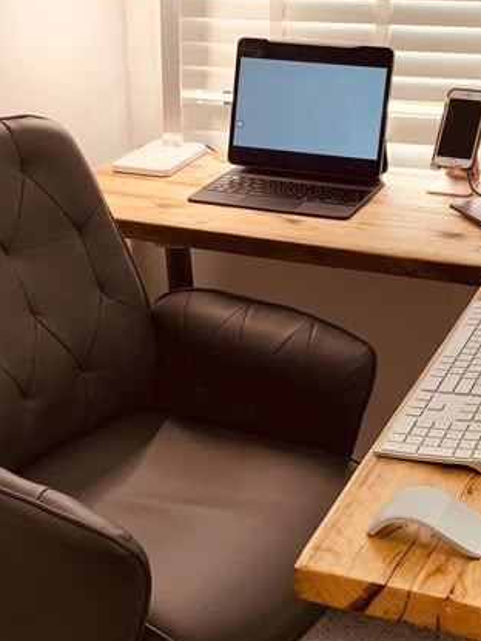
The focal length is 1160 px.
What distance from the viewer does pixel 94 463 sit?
1816mm

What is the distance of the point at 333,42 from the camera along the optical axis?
2387 millimetres

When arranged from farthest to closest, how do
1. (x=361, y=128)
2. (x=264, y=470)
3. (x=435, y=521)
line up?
(x=361, y=128) > (x=264, y=470) > (x=435, y=521)

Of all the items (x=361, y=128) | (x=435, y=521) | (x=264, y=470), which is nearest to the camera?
(x=435, y=521)

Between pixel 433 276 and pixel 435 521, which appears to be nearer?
pixel 435 521

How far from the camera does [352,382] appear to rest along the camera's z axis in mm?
1761

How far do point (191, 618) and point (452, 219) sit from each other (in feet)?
3.04

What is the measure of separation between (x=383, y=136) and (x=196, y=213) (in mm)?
394

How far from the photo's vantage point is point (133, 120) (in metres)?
2.61

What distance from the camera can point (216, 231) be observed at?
2010 millimetres

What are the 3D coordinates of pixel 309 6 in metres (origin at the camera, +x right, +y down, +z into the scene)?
(0.14, -0.63, 2.38)

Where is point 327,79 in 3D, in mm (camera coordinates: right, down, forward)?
(168, -459, 2237)

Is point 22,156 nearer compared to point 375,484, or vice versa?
point 375,484

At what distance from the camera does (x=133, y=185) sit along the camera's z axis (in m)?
2.27

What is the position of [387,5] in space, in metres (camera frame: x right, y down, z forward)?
(0.29, -0.62, 2.30)

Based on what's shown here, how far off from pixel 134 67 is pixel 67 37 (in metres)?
0.25

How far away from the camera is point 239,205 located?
7.01 ft

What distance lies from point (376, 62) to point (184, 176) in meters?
0.44

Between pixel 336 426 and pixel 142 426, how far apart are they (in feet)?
1.12

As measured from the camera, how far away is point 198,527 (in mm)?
1630

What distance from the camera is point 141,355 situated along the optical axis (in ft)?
6.41

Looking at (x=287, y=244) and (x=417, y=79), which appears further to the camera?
(x=417, y=79)

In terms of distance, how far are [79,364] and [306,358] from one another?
1.21 feet
